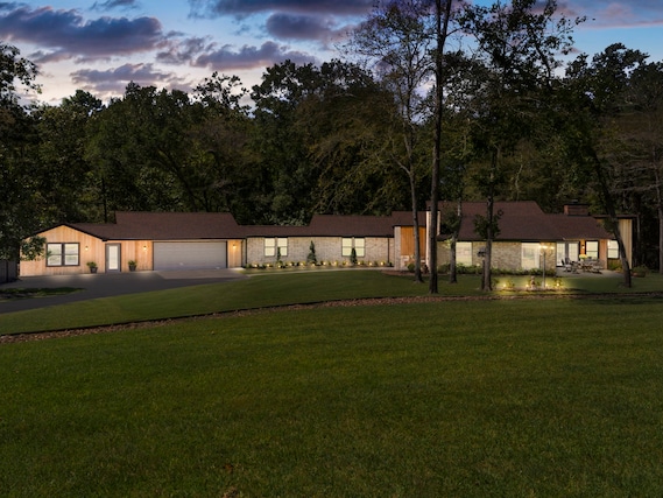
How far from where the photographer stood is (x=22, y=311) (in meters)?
20.4

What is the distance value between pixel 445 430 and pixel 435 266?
56.4 ft

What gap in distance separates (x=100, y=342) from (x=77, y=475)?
8035 mm

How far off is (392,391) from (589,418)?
2.67 meters

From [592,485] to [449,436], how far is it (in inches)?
64.3

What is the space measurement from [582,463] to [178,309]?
16017mm

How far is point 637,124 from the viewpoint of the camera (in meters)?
42.8

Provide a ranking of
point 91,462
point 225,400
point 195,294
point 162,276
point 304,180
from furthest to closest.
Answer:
point 304,180 > point 162,276 > point 195,294 > point 225,400 > point 91,462

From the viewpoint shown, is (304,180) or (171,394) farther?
(304,180)

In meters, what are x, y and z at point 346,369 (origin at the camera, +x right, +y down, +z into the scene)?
(0.26, 2.12, 9.77)

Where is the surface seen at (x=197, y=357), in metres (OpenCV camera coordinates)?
(-2.66, 2.15, 10.91)

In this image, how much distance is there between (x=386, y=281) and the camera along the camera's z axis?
28334 mm

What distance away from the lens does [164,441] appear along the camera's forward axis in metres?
6.50

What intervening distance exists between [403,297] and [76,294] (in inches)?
649

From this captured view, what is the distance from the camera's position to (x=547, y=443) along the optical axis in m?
6.31

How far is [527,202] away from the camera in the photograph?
142 ft

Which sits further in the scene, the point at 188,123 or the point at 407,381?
the point at 188,123

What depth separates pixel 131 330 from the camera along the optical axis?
15.0m

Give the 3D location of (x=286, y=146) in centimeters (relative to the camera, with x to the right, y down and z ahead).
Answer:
(-459, -1033, 5562)

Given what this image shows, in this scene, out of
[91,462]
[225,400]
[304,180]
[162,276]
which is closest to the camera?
[91,462]

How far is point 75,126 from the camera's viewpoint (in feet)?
181

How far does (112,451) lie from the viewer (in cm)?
622

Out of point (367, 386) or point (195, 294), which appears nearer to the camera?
point (367, 386)
